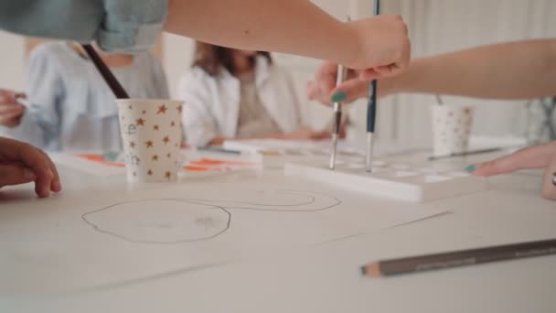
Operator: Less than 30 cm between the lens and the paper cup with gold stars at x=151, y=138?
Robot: no
